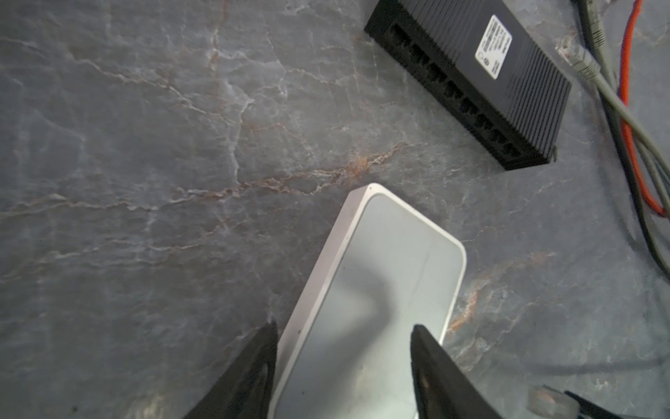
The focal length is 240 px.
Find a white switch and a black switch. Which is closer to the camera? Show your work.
White switch: pixel (381, 271), depth ≈ 10.8 cm
Black switch: pixel (471, 79), depth ≈ 13.4 cm
Depths: 10.8 < 13.4
Closer: white switch
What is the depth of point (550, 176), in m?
0.197
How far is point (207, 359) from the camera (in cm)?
10.0
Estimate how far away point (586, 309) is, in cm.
20.2
